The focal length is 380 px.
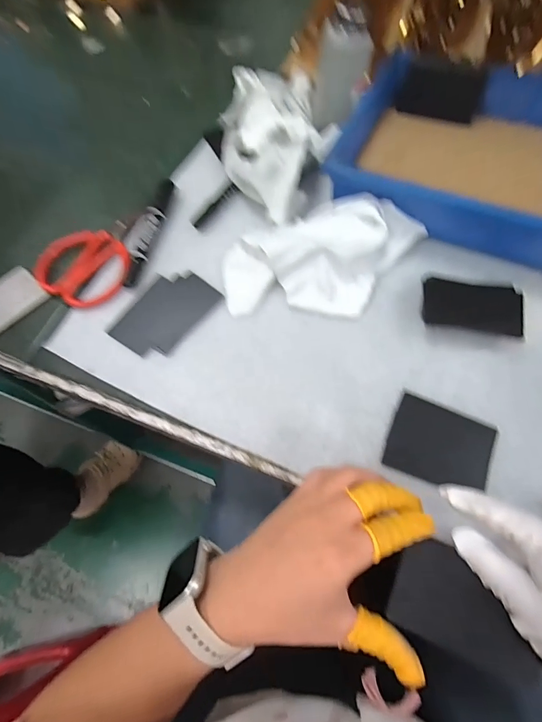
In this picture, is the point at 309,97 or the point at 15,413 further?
the point at 15,413

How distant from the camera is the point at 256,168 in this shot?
16.13 inches

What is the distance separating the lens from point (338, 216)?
389 millimetres

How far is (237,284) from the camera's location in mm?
396

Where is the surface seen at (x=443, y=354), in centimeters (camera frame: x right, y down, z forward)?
(16.4, -0.6, 35.9)

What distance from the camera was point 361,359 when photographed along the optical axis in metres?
0.361

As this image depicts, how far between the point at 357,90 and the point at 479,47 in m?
0.164

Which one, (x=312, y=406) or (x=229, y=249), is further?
(x=229, y=249)

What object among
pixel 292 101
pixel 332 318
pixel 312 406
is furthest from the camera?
pixel 292 101

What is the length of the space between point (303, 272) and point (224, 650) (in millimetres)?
308

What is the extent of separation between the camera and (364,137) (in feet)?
1.483

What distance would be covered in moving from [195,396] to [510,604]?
0.271 m

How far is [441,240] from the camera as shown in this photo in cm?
39.1

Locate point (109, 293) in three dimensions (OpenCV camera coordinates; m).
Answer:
(-0.170, -0.072, 0.400)

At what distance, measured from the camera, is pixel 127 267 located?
16.06 inches

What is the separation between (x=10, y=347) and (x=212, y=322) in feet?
0.676

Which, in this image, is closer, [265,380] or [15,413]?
[265,380]

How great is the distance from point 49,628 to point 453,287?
1153mm

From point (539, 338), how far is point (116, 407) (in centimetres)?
40.1

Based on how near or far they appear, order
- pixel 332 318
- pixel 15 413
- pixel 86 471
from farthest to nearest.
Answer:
pixel 15 413
pixel 86 471
pixel 332 318

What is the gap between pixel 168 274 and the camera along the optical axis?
0.410 metres

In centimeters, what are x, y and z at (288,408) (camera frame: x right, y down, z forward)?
(1.6, 4.3, 34.5)

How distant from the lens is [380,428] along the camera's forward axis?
1.094ft
